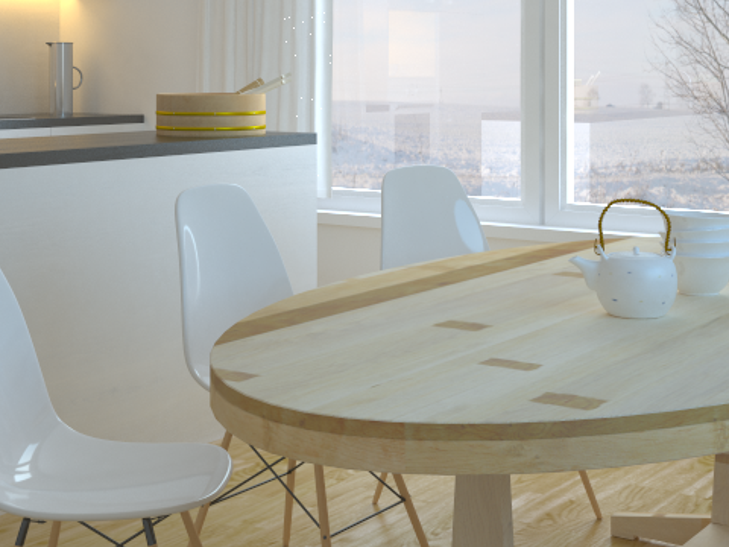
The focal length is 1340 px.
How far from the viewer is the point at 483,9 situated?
549 centimetres

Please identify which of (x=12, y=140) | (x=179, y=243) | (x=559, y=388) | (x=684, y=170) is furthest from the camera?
(x=684, y=170)

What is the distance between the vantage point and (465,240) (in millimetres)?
3853

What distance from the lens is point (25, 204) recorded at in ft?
11.8

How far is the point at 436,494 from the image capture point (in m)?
3.84

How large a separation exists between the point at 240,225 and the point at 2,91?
3.66 meters

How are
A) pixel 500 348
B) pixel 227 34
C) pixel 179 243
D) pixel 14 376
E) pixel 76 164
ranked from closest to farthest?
pixel 500 348
pixel 14 376
pixel 179 243
pixel 76 164
pixel 227 34

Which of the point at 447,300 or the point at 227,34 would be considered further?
the point at 227,34

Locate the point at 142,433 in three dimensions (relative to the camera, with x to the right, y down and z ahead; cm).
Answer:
(-66, 47, 409)

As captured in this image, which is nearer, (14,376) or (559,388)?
(559,388)

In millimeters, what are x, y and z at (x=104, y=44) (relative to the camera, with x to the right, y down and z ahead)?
(-1299, -1131, 6607)

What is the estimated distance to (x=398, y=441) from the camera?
1.76 metres

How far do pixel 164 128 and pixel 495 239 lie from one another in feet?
5.27

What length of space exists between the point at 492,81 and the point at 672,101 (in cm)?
78

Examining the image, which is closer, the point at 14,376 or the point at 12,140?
the point at 14,376

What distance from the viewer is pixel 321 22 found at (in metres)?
5.79

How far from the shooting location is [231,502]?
3.77 m

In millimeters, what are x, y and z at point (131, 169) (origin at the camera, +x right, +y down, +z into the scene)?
(-682, -303, 3930)

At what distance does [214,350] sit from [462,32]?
3626mm

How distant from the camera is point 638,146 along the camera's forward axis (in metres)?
5.19

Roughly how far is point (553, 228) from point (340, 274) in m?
1.07

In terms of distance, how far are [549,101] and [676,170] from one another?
582 millimetres

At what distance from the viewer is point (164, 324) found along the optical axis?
162 inches
